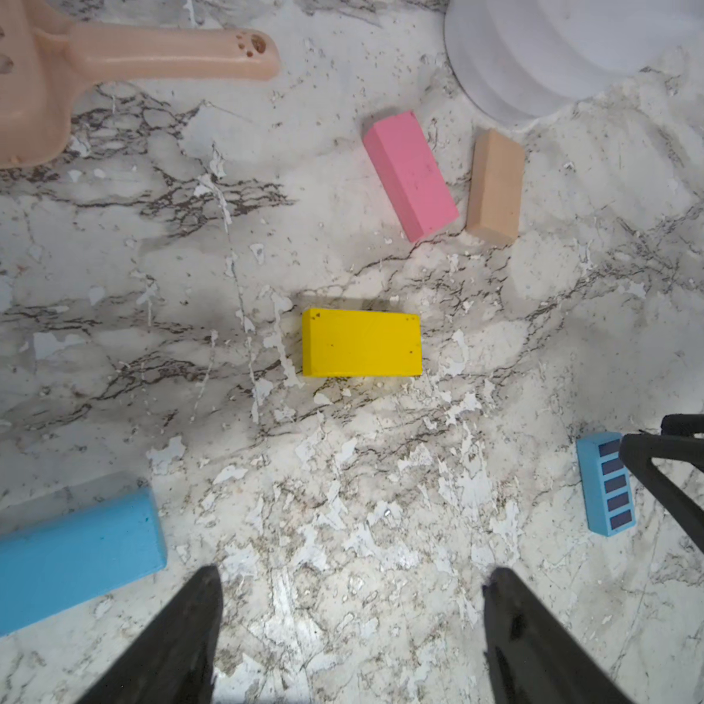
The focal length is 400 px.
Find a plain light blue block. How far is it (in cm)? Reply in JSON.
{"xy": [58, 563], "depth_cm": 14.2}
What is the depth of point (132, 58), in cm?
17.3
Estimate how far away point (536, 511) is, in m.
0.250
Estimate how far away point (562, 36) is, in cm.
19.3
